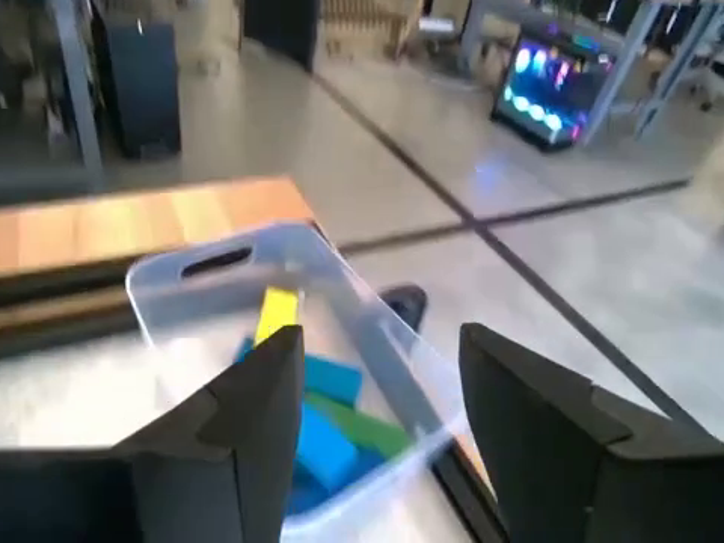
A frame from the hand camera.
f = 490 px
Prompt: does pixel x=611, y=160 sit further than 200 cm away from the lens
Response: yes

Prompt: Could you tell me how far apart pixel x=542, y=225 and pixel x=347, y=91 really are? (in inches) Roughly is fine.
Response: Estimated: 57 in.

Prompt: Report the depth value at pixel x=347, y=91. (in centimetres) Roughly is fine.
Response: Depth: 290 cm.

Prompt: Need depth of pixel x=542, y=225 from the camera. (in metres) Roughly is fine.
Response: I'd estimate 2.13 m.

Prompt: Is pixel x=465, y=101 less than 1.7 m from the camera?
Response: no

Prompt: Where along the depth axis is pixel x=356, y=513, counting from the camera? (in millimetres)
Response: The depth is 267 mm.

